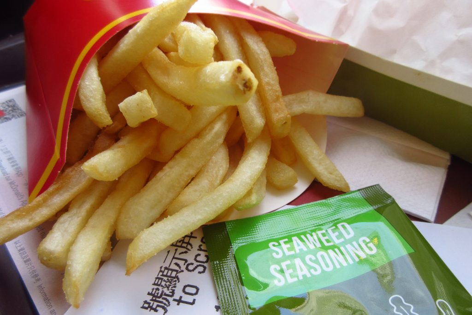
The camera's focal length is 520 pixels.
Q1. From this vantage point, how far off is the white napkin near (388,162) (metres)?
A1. 0.280 metres

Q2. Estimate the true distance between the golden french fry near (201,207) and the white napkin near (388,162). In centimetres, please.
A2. 12.1 centimetres

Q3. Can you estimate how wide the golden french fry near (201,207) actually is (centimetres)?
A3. 0.9 centimetres

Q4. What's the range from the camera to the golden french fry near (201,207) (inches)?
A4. 8.3 inches

